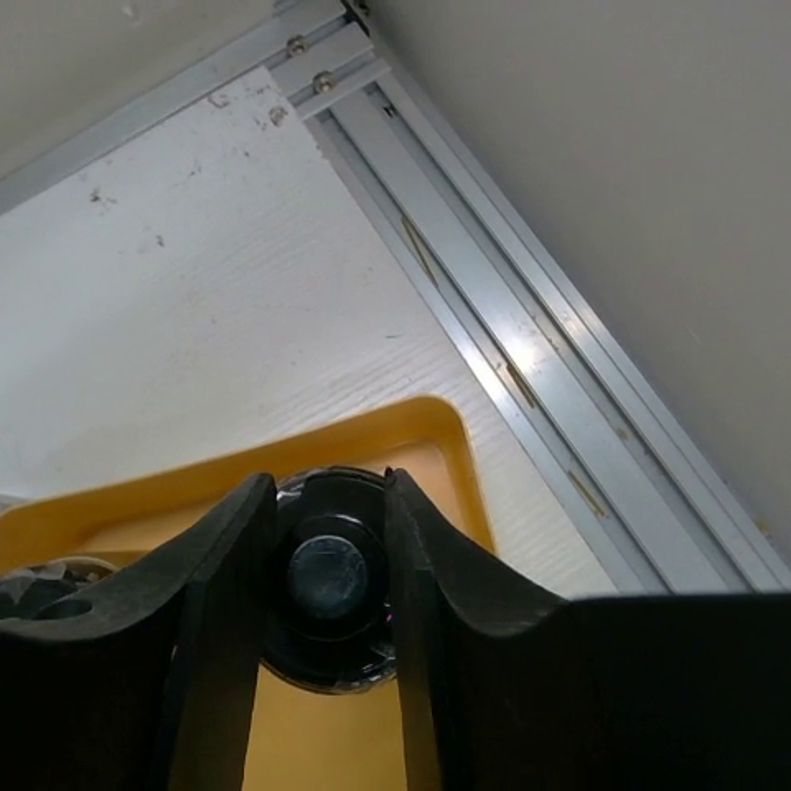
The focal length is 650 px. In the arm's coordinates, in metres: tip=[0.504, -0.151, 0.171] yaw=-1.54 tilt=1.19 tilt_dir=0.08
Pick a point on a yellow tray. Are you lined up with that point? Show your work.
Yellow tray: at (333, 742)
Spot straight below the gripper: (337, 494)
Offset right in the picture: about -0.019 m
Offset up in the picture: about -0.078 m
Picture right, in the arm's axes = (cos(yaw), sin(yaw)) = (cos(-1.54), sin(-1.54)) = (0.031, -1.000)
Picture up, in the arm's axes = (-sin(yaw), cos(yaw)) = (1.000, 0.031)
Move = offset right * picture right + offset up * picture up = -0.019 * (0.031, -1.000) + (-0.078) * (1.000, 0.031) = (-0.079, 0.017) m
New position = tip + move = (0.504, -0.151) + (-0.079, 0.017) = (0.425, -0.134) m
Length of the move = sqrt((-0.079)^2 + 0.017^2) = 0.081 m
Lined up (within 0.02 m)? 0.081 >= 0.02, so no
